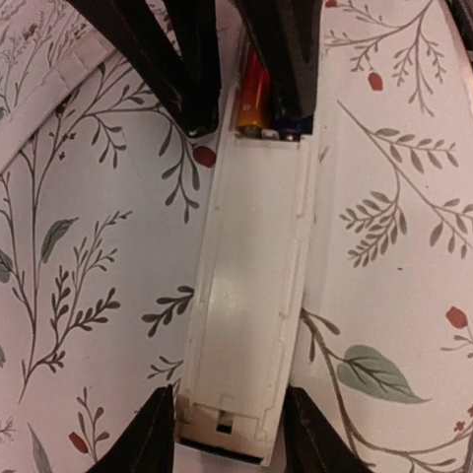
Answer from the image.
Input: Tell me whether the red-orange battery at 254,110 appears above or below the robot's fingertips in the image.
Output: above
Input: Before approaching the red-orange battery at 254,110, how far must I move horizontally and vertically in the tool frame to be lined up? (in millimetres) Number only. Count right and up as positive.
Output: [7, 79]
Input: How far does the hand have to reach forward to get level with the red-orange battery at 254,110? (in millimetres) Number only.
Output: 37
